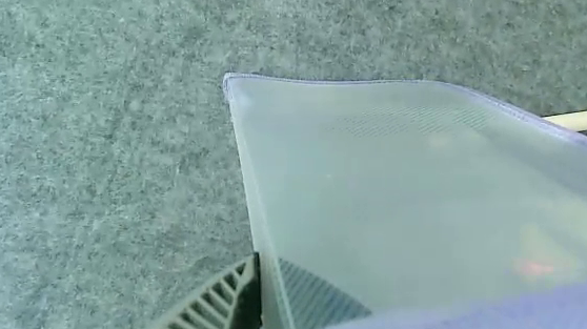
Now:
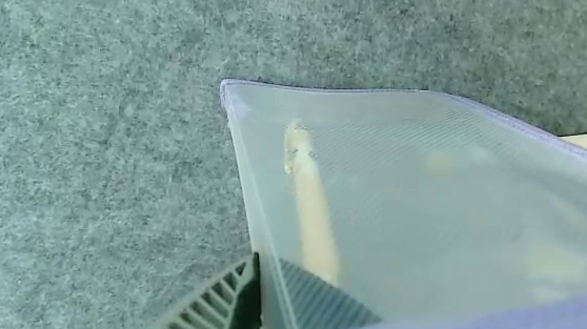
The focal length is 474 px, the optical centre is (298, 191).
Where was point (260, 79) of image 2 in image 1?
[261, 71]
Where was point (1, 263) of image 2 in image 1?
[0, 265]
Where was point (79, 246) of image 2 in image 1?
[84, 244]
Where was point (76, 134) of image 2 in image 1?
[81, 129]
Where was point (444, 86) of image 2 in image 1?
[437, 74]
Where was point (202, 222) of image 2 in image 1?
[211, 214]
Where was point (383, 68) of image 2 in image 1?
[378, 59]
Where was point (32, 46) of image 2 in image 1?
[37, 46]
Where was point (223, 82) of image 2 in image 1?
[225, 76]
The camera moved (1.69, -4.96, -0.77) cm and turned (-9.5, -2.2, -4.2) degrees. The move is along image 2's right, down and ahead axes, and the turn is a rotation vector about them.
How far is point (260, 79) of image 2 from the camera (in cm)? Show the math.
In image 1: (261, 71)
Lens distortion: small
Corrected for the turn = (261, 71) rotated by (9.5, 2.2, 4.2) degrees = (290, -19)
Disparity in y = -19 - 79 = -98 px
Pixels from centre = -19 - 191 = -210 px
Depth = (focal length * move down - pixels from centre * move ahead) / disparity = (474 * (-4.96) - (-210) * (-0.77)) / (-98) = (-2351.04 - 161.7) / (-98) = -2512.74 / (-98) = 25.6 cm
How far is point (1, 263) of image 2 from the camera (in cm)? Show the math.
In image 1: (0, 265)
Lens distortion: small
Corrected for the turn = (0, 265) rotated by (9.5, 2.2, 4.2) degrees = (25, 164)
Disparity in y = 164 - 263 = -99 px
Pixels from centre = 164 - 191 = -27 px
Depth = (focal length * move down - pixels from centre * move ahead) / disparity = (474 * (-4.96) - (-27) * (-0.77)) / (-99) = (-2351.04 - 20.79) / (-99) = -2371.83 / (-99) = 24.0 cm
